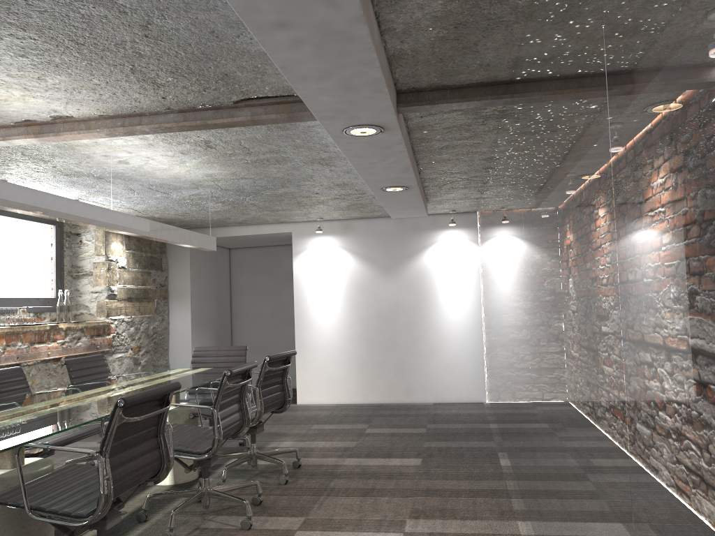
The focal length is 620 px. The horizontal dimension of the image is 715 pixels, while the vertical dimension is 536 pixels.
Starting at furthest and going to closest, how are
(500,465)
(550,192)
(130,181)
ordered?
(130,181), (500,465), (550,192)

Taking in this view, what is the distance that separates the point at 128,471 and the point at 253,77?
1.71 m

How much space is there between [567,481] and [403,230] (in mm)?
5466

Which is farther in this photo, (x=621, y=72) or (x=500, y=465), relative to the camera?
(x=500, y=465)

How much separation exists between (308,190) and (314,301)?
7.17ft

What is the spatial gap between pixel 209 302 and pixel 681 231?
301 inches

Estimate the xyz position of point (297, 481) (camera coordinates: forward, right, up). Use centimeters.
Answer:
(405, -40, -140)

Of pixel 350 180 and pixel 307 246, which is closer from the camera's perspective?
pixel 350 180

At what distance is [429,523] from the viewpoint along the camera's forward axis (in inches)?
126

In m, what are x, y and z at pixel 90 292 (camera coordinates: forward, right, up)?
(6.25, -2.69, -0.24)

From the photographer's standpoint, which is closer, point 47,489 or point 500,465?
point 47,489

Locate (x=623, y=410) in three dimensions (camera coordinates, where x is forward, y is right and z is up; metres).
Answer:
(1.15, 0.49, -0.27)

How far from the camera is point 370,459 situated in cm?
457

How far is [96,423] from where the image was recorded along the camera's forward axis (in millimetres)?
4158

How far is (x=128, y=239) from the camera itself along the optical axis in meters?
6.68

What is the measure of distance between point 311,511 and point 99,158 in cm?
256

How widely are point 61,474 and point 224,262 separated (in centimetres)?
616

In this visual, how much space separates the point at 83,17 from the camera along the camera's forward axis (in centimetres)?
210

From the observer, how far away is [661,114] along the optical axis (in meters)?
0.88

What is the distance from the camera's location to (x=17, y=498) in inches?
91.7

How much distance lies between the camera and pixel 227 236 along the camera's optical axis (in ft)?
24.7

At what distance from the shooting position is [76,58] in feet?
7.96

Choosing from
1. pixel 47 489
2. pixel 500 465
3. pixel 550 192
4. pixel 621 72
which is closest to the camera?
pixel 621 72
